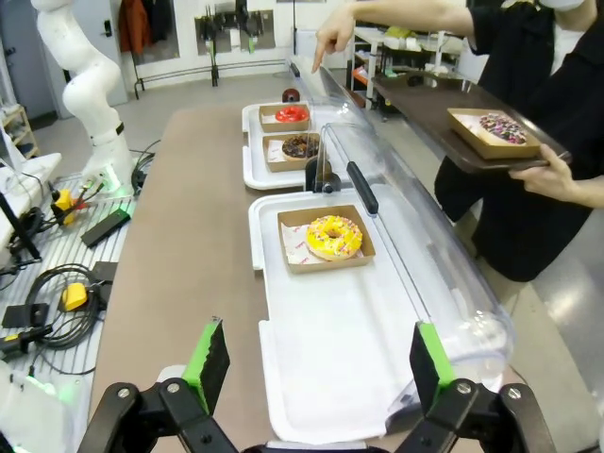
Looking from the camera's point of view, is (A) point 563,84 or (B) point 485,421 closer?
(B) point 485,421

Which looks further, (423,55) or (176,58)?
(176,58)

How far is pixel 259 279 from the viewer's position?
21.40 inches

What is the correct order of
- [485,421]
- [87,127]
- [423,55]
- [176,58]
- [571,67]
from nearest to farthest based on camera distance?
[485,421], [571,67], [87,127], [423,55], [176,58]

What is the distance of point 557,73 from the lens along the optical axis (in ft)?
1.409

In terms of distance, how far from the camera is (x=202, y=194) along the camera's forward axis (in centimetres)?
71.1

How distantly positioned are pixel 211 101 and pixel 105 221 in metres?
2.893

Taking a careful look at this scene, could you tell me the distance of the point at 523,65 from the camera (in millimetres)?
501

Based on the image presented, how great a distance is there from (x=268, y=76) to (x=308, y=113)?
11.261ft

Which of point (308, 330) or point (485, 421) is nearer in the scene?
point (485, 421)

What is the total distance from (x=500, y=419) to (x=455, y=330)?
212mm

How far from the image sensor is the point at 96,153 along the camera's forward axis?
0.893 m

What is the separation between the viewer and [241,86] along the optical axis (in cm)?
369.1

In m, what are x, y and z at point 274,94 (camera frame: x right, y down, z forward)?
(-0.306, -1.484, 3.435)

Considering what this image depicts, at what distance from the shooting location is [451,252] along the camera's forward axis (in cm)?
34.5

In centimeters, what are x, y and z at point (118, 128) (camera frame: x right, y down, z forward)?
(-54.9, -31.4, 88.5)

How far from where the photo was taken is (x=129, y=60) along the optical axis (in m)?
3.596

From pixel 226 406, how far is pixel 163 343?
13.7 cm

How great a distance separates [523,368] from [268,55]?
418.6cm

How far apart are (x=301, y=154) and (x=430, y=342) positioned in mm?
699

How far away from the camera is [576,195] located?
40.5 cm

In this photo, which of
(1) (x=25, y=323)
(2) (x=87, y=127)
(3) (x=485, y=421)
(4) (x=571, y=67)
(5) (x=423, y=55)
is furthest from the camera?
(5) (x=423, y=55)

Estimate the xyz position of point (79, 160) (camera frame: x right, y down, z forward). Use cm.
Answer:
(-208.9, -68.7, 268.0)
